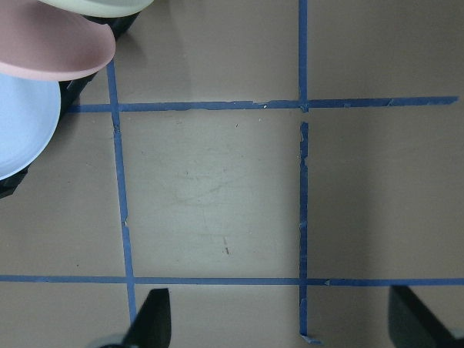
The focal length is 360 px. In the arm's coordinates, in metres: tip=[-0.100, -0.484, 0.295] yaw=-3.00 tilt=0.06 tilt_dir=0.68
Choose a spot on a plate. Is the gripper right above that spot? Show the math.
Plate: at (29, 102)
Where the gripper would land: (271, 178)
Offset right in the picture ≈ -0.294 m
Offset up in the picture ≈ 0.101 m
Picture right, in the arm's axes = (cos(yaw), sin(yaw)) = (cos(-3.00), sin(-3.00)) = (-0.990, -0.141)
Picture up, in the arm's axes = (-sin(yaw), cos(yaw)) = (0.141, -0.990)
Move = offset right × picture right + offset up × picture up = -0.294 × (-0.990, -0.141) + 0.101 × (0.141, -0.990) = (0.305, -0.059) m
New position = tip + move = (-0.100, -0.484) + (0.305, -0.059) = (0.205, -0.543) m
Distance to move = √(0.305² + (-0.059)²) = 0.311 m
Lined up (within 0.02 m)? 0.311 ≥ 0.02, so no
